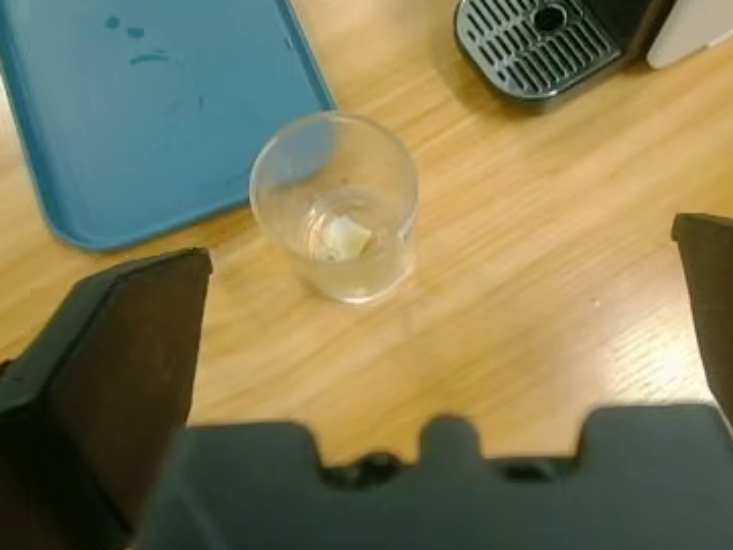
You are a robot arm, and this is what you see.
From the lens, the spot at (699, 35) is about 33.6 cm away.
The camera is separated from the spot at (329, 49) by 37.9 cm.
Between the spot at (340, 415) and the spot at (699, 35), the distance is 29.8 cm.
The distance between the lens and the spot at (260, 13) is 38.7 cm.
